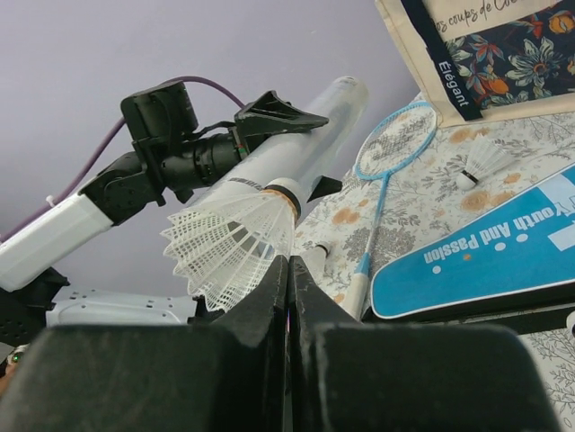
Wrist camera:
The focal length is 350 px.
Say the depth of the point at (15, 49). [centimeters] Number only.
62.2

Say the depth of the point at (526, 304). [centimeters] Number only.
34.5

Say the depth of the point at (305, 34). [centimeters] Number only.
78.2

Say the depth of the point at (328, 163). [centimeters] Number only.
33.5

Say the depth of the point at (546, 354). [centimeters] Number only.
31.7

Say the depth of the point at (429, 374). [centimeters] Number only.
3.1

